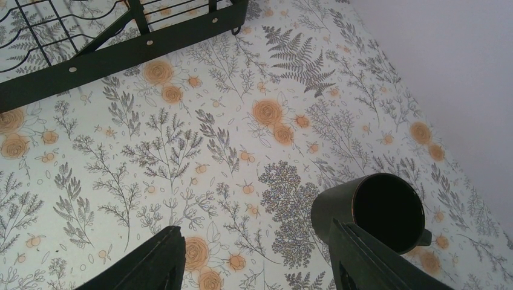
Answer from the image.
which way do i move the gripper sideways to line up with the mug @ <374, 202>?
right
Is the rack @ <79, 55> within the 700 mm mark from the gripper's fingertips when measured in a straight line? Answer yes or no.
Yes
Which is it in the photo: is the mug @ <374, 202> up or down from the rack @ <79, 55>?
down
